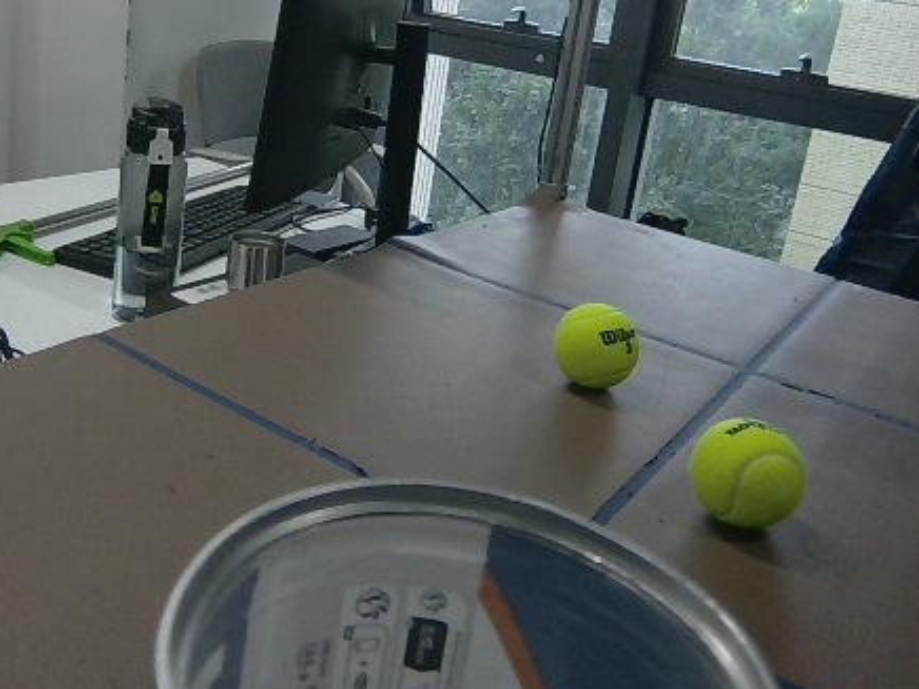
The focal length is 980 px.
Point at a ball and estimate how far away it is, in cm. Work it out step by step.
Location: (745, 466)
Endpoints: (731, 420), (765, 524)
Size in pixels = sqrt((765 - 731)^2 + (524 - 420)^2) = 109 px
Actual size ≈ 6.4 cm
Depth = focal length * actual size / size in pixels = 980 * 6.4 / 109 = 57.5 cm
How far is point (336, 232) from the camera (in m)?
1.371
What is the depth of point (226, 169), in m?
1.678
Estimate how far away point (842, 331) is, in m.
1.002
